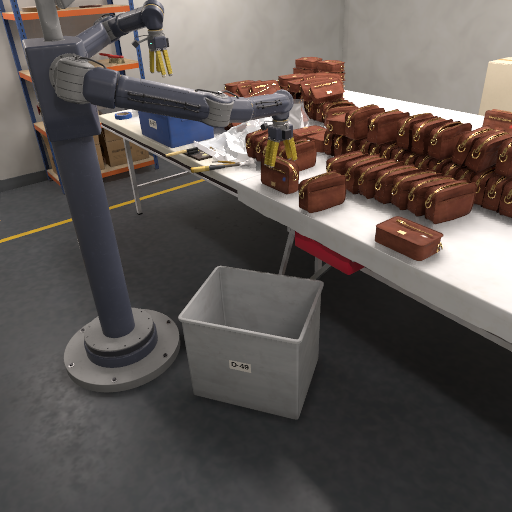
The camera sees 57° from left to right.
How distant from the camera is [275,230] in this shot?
3274 millimetres

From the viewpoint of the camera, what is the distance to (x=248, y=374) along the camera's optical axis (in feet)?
6.00

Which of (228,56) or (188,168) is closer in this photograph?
(188,168)

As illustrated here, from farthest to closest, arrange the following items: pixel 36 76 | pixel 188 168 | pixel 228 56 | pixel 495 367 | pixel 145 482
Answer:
1. pixel 228 56
2. pixel 188 168
3. pixel 495 367
4. pixel 145 482
5. pixel 36 76

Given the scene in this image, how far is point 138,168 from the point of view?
4486 mm

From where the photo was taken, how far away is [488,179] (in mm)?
1693

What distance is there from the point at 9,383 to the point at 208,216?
5.939ft

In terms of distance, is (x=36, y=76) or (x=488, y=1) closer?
(x=36, y=76)

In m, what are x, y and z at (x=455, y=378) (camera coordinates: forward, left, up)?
(2.027, -0.861, -0.528)

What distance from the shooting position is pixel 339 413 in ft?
6.21

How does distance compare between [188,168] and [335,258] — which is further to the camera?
[188,168]

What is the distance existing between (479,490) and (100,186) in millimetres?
1741

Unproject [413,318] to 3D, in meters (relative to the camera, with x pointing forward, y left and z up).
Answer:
(2.386, -0.800, -0.317)

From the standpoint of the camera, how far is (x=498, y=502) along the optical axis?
155.2 centimetres

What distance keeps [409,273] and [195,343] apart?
86.2cm

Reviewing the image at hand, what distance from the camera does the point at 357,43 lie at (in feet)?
18.58

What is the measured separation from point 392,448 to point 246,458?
1.781 feet

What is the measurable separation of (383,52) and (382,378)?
4528mm

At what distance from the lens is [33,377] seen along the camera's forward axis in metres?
2.14

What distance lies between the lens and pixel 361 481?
1.64 m

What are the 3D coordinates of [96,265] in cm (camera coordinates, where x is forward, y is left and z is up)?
(194.1, 65.9, -3.9)

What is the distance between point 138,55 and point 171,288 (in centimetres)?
227.5

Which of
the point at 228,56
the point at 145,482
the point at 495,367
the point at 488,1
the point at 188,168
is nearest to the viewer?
the point at 145,482
